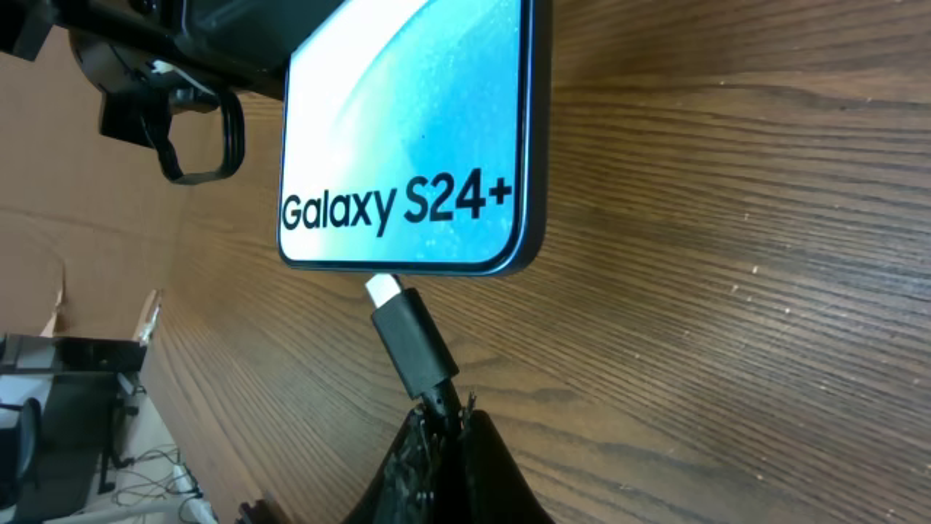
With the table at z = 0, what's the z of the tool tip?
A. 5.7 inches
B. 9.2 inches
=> A.
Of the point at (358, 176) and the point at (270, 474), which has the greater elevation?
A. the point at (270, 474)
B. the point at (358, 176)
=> B.
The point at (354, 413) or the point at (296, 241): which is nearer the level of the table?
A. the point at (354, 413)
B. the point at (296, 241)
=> A.
